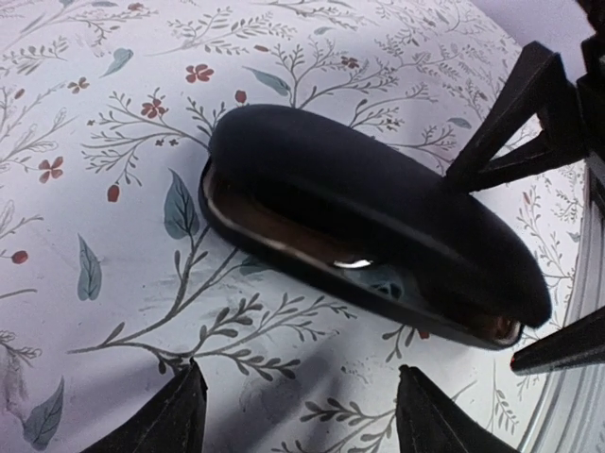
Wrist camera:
- Distance, the surface at (580, 222) to the surface at (305, 29) in inches? Format: JSON
- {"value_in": 11.9}
- Kindly provide the distance between the surface at (197, 17) and the surface at (129, 221). I need it in inches. Format: JSON
- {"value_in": 6.1}
- What's the camera's distance to the surface at (197, 90) in inches? Format: JSON
- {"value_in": 6.1}
- Less than 3 inches between the lens and the surface at (307, 234)? Format: JSON
- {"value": false}
- Compute the norm of the vector from the surface at (307, 234) to the surface at (326, 395). I need it in inches. Format: JSON
- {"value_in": 2.6}
